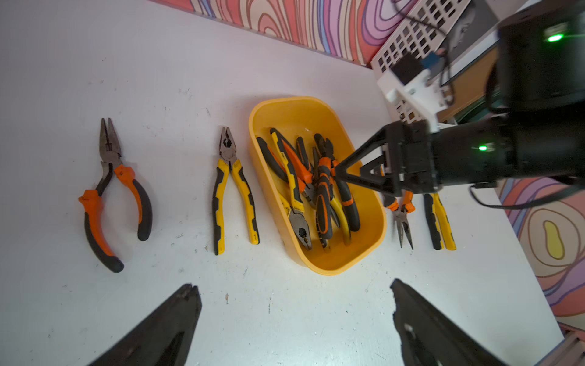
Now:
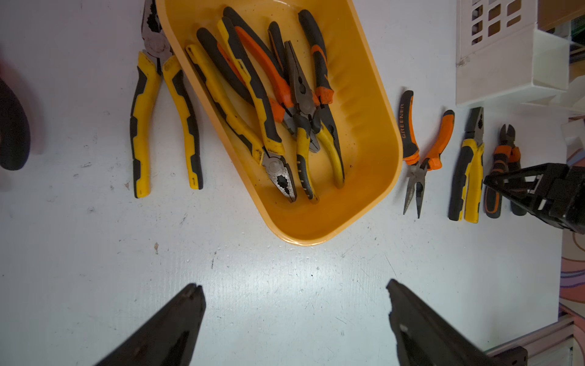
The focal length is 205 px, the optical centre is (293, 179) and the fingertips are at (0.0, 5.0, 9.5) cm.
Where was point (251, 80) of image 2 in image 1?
[288, 163]
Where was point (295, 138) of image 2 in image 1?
[312, 203]
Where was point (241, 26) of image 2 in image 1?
[281, 137]
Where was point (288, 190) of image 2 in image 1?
[306, 239]
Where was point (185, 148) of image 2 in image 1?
[245, 216]
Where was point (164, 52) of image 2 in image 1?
[233, 158]
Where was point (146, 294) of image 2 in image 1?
[219, 344]
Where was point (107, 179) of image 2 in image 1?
[193, 245]
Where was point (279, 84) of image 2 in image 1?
[302, 169]
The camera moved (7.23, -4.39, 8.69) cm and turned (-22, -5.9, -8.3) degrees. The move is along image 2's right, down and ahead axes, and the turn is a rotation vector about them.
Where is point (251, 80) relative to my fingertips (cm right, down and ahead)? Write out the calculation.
Same point in image 1: (288, 163)
Lens distortion: small
With the camera's turn undone = (288, 163) rotated by (22, 5.9, 8.3) degrees = (319, 78)
Shift in x = 319 - 251 = 68 px
Pixels from centre = 319 - 293 = 26 px
Depth = (focal length * move right - pixels from centre * move ahead) / shift = (205 * 7.23 - 26 * 8.69) / 68 = (1482.15 - 225.94) / 68 = 1256.21 / 68 = 18.5 cm
Right of the camera ≈ -3.8 cm
Down from the camera ≈ -8.4 cm
Offset = (right, down, depth) - fingertips = (-3.8, -8.4, 18.5) - (0.0, 5.0, 9.5) = (-3.8, -13.4, 9.0) cm
Between the fingers? no
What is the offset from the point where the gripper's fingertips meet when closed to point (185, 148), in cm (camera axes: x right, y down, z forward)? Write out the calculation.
Same point in image 1: (245, 216)
Lens distortion: small
With the camera's turn undone = (245, 216) rotated by (22, 5.9, 8.3) degrees = (268, 131)
Shift in x = 268 - 185 = 83 px
Pixels from centre = 268 - 293 = -25 px
Depth = (focal length * move right - pixels from centre * move ahead) / shift = (205 * 7.23 - (-25) * 8.69) / 83 = (1482.15 - (-217.25)) / 83 = 1699.4 / 83 = 20.5 cm
Right of the camera ≈ -10.9 cm
Down from the camera ≈ -2.9 cm
Offset = (right, down, depth) - fingertips = (-10.9, -2.9, 20.5) - (0.0, 5.0, 9.5) = (-10.9, -7.9, 11.0) cm
Between the fingers? no
